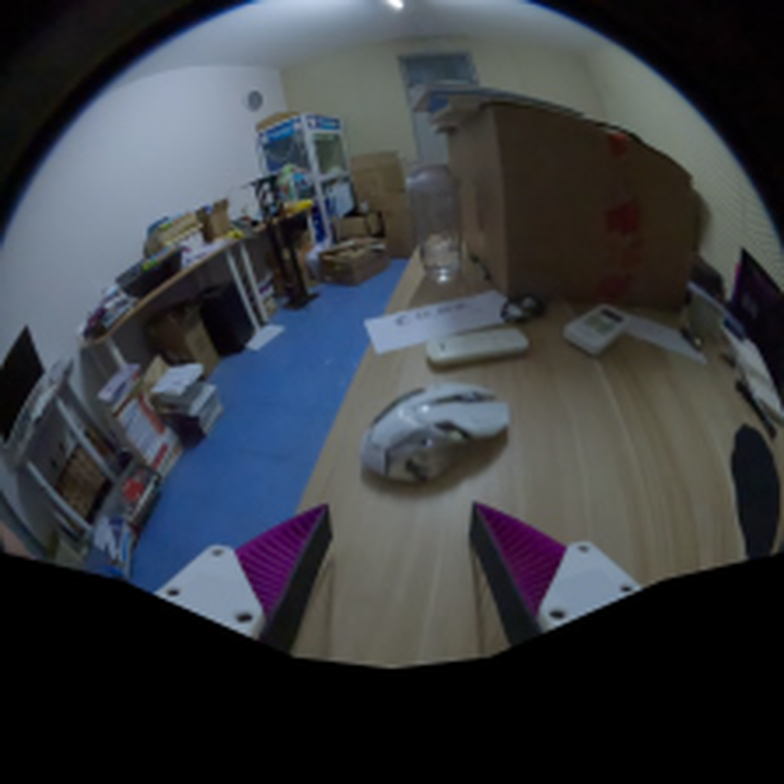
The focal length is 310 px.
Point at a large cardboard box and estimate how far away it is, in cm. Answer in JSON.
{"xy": [554, 201], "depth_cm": 31.2}
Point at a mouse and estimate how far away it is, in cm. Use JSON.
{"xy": [421, 435], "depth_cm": 22.3}
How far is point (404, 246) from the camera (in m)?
2.970
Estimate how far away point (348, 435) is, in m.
0.285
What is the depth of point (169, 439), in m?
1.234
